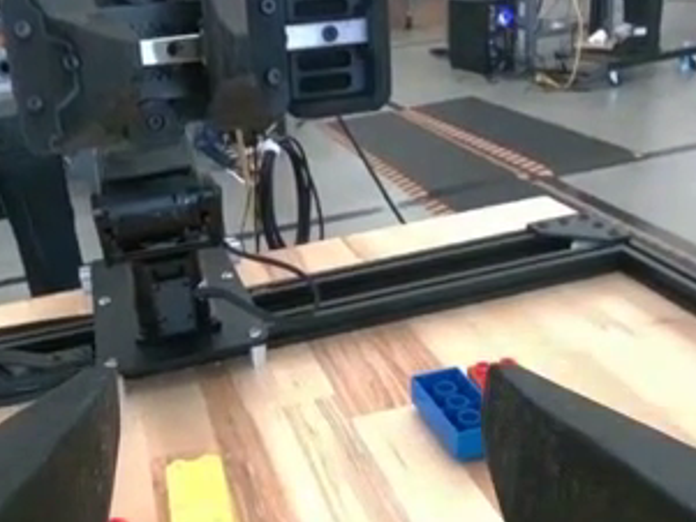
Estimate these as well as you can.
- Which is the far one, the surface at (x=158, y=349) or the surface at (x=209, y=63)? Tell me briefly.
- That's the surface at (x=158, y=349).
- The surface at (x=417, y=142) is how far from the camera? Tell me briefly.
- 3809 mm.
- What's the depth to the surface at (x=95, y=444)? Tell me briefly.
- I'd say 88 mm.
- In this picture, how far from the camera is the surface at (x=172, y=336)? Tell me briefly.
- It's about 542 mm away.
